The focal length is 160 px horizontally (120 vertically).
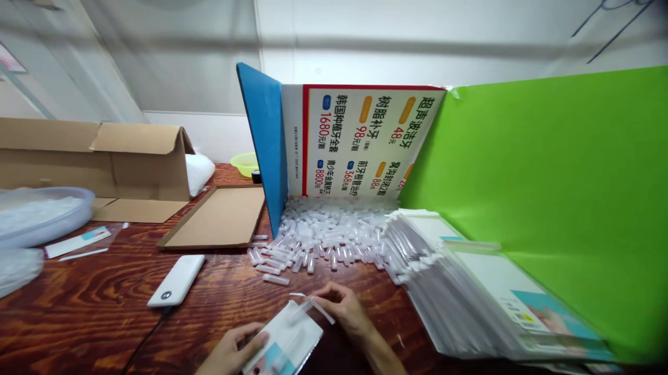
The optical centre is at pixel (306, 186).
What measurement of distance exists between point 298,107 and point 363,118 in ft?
0.711

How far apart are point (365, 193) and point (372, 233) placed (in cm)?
26.9

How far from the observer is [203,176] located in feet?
2.863

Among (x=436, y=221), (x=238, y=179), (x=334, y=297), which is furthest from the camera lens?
(x=238, y=179)

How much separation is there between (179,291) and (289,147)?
0.639 metres

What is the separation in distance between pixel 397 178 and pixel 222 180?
94.7 centimetres

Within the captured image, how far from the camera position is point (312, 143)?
2.031 ft

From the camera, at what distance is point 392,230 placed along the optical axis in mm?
548

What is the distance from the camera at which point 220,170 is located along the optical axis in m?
1.112

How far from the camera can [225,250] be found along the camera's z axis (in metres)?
0.544

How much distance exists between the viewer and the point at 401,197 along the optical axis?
0.737 meters

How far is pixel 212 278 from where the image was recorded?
1.509 feet

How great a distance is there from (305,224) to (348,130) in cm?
47.9

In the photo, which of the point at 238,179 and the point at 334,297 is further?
the point at 238,179

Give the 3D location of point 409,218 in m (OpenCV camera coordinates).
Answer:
(0.302, 0.124, 0.481)

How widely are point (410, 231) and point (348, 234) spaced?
20.0 centimetres

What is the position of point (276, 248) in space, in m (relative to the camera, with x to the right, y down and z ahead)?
(-0.098, 0.273, 0.543)

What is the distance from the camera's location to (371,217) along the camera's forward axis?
65.2cm

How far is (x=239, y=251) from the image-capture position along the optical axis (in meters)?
0.540

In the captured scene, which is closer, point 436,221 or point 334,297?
point 334,297

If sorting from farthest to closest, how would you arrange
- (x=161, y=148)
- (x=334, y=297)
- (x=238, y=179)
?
(x=238, y=179) → (x=161, y=148) → (x=334, y=297)

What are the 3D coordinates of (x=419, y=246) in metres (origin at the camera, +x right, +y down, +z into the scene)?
(0.290, 0.207, 0.423)
